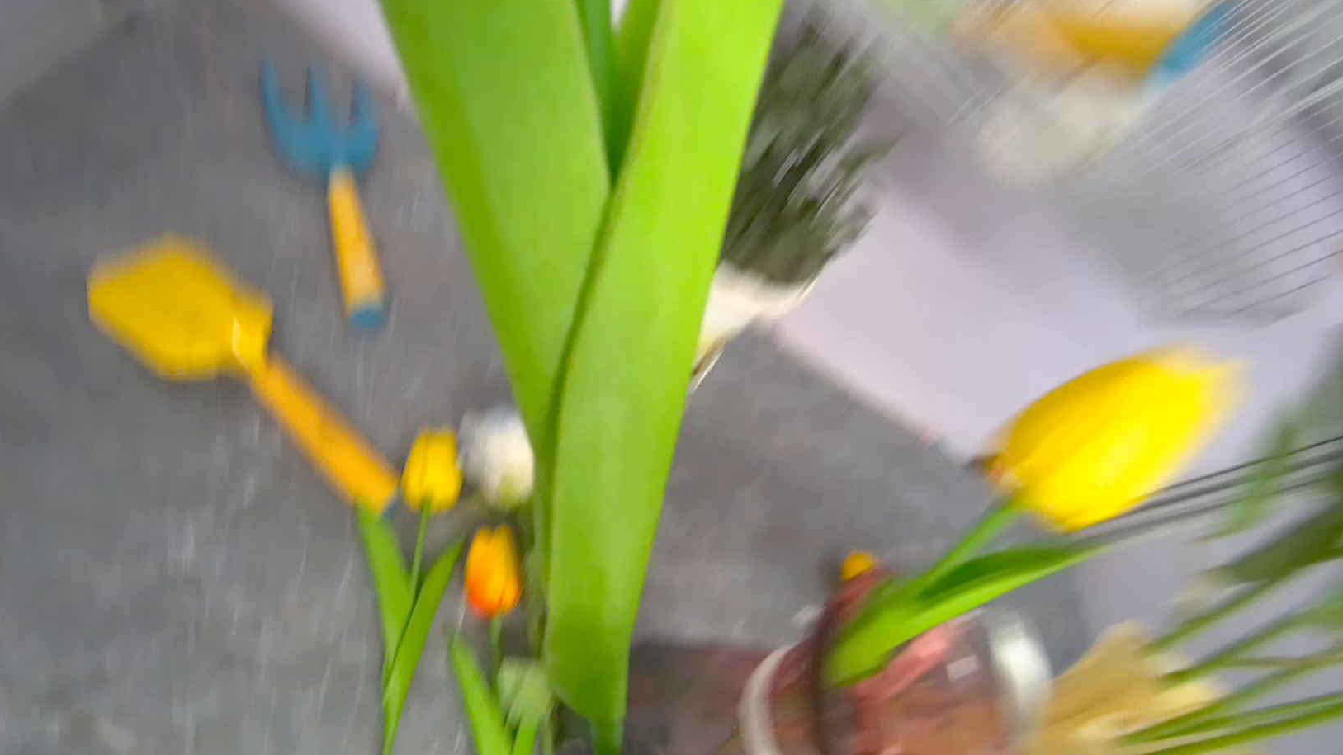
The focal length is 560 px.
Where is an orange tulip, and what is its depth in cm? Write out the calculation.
Position in the image: (495, 557)
Endpoints: (493, 528), (493, 616)
Apparent size = 616 - 528 = 88 px
Real size ~ 5.0 cm
Distance = focal length * real size / apparent size = 560 * 5.0 / 88 = 31.8 cm
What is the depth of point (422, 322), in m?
0.409
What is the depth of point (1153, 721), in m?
0.282
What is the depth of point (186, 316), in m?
0.314
